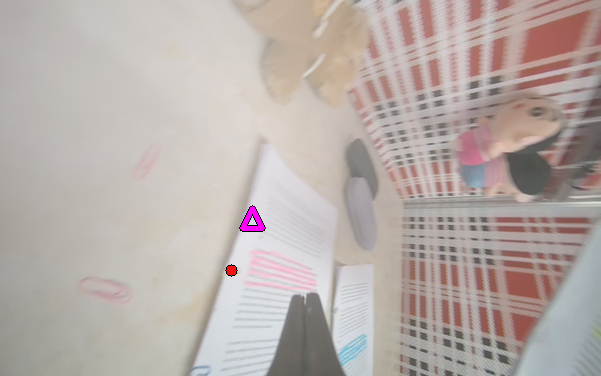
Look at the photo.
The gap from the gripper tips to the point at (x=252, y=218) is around 15 centimetres.
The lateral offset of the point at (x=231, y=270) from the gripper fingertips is 7 centimetres left.
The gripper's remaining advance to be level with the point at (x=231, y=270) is 9 centimetres.
